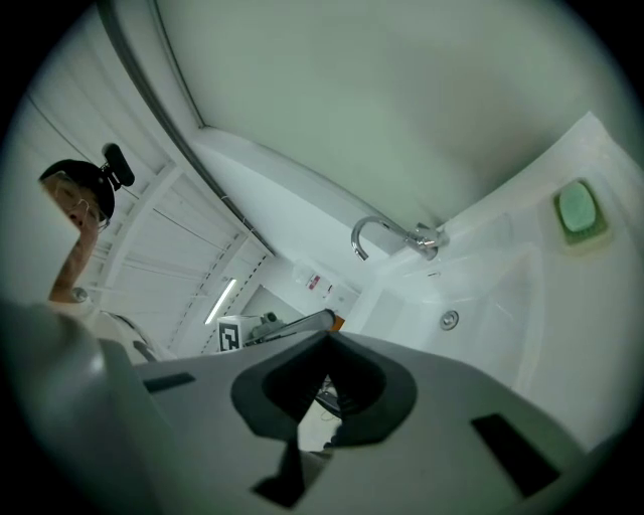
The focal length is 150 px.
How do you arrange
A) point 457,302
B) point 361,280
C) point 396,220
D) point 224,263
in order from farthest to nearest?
point 224,263, point 361,280, point 396,220, point 457,302

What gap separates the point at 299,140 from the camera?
23.25 inches

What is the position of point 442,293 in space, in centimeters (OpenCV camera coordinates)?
(38.0, 12.5, 41.2)

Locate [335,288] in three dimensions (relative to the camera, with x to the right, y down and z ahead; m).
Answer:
(0.132, 0.422, 1.878)

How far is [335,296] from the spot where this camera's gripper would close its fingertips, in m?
1.784

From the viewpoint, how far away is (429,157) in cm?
35.4

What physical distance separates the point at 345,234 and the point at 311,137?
0.490 metres

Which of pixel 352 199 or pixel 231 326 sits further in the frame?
pixel 352 199

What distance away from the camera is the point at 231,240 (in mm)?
2811

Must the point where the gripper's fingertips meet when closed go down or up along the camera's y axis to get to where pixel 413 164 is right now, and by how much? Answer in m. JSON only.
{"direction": "up", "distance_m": 0.347}

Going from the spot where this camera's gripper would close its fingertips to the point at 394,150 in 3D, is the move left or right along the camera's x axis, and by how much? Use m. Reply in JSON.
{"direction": "right", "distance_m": 0.232}

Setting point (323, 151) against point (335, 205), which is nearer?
point (323, 151)

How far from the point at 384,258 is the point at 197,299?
3.465 metres

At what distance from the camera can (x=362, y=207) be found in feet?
2.366

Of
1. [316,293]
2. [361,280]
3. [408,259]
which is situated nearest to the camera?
[408,259]

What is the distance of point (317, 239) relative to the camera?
3.771ft

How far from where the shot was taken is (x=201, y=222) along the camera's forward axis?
1.863 m

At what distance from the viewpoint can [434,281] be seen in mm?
412

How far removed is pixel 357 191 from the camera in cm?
68.3

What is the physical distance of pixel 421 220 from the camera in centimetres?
58.4

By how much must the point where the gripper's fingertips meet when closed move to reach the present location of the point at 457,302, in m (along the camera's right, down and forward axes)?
(0.412, 0.093, 0.258)

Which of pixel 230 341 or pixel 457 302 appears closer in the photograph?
pixel 230 341

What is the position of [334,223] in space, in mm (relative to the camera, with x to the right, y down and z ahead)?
(47, -157, 751)

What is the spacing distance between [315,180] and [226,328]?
745 millimetres

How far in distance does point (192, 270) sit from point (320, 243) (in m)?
2.490

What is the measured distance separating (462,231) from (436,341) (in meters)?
0.333

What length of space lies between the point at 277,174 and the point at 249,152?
0.939 feet
